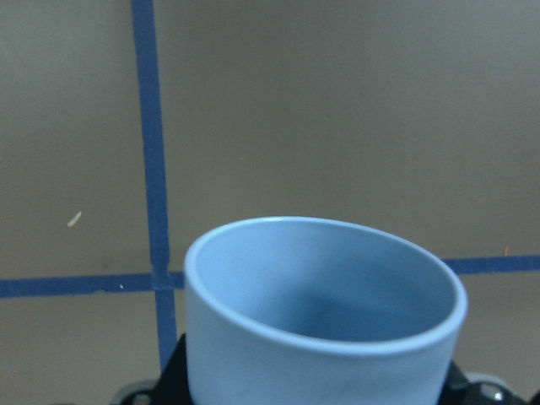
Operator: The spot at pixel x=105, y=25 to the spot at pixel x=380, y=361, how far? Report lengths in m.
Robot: about 0.184 m
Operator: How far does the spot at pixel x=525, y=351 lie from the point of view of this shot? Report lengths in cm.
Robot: about 24.3 cm
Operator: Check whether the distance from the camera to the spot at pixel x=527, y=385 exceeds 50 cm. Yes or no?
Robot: no
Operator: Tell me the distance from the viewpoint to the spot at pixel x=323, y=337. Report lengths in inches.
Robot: about 5.1 in
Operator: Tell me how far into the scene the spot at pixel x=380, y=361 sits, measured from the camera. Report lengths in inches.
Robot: about 3.6 in
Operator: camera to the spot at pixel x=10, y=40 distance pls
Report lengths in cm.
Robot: about 18.0 cm
